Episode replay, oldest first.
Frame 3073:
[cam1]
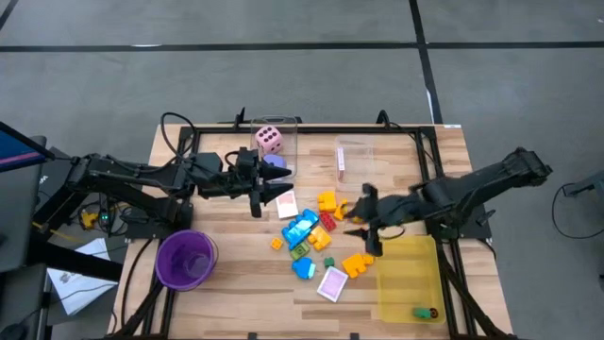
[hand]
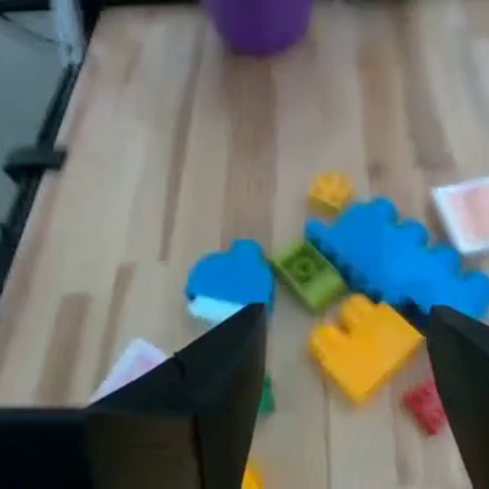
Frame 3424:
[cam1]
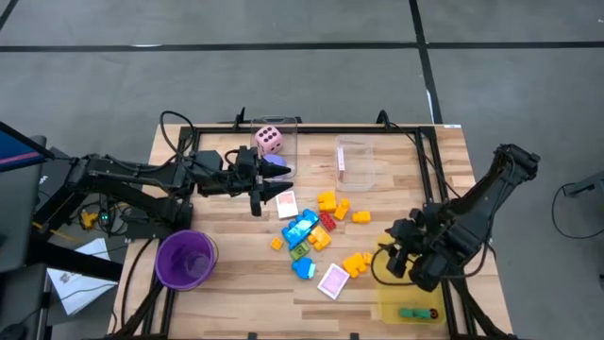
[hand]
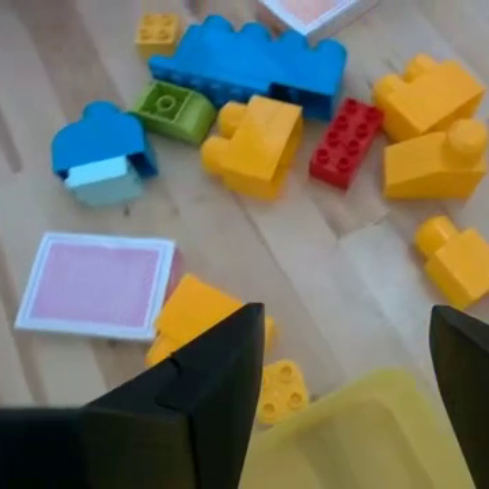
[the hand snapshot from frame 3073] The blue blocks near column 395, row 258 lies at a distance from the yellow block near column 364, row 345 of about 7.2 cm.
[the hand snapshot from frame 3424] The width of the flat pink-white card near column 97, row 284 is 9.1 cm.
